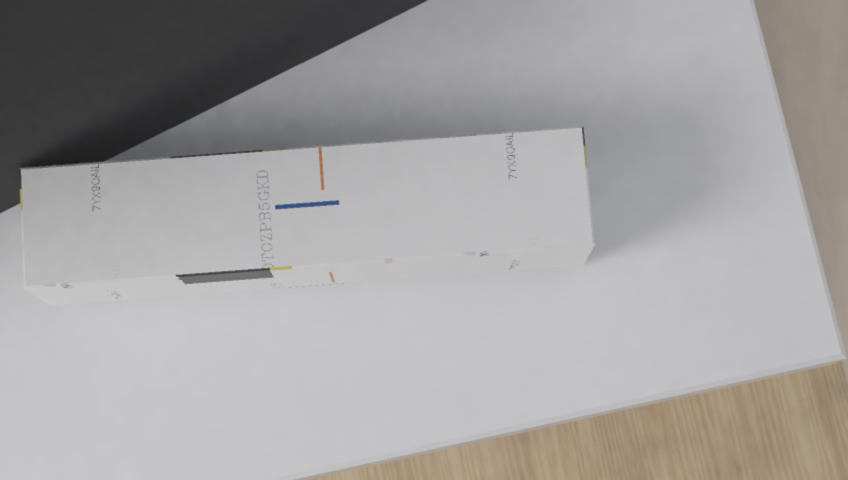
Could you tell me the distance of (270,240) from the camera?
23.05 inches

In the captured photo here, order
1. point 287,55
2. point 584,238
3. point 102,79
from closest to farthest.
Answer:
point 102,79
point 584,238
point 287,55

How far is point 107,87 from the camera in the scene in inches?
22.05

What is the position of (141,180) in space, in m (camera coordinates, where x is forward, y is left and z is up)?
(0.589, 0.097, 0.020)

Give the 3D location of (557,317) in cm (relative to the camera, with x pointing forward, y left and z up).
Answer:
(62.6, -4.9, -2.8)

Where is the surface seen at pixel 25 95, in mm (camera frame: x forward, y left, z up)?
(530, 123, 45)

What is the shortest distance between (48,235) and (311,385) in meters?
0.11

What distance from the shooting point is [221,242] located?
0.58 m

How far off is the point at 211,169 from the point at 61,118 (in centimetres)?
5.5

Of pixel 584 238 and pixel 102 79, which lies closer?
pixel 102 79

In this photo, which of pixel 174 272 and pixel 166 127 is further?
pixel 166 127

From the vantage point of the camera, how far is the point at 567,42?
64.4cm

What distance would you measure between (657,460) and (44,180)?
84.1 centimetres

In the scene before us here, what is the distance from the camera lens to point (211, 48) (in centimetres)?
57.5

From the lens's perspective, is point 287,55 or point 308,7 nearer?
point 308,7

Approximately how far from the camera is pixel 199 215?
58.7cm

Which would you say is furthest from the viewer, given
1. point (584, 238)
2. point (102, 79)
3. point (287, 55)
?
point (287, 55)

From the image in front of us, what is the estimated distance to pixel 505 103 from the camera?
0.64m

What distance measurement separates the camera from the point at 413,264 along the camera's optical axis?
0.60 metres

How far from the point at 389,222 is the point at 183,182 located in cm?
7.2

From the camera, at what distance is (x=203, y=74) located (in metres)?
0.60

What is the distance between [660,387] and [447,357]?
0.257 ft

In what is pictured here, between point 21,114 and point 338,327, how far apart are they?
14.6cm
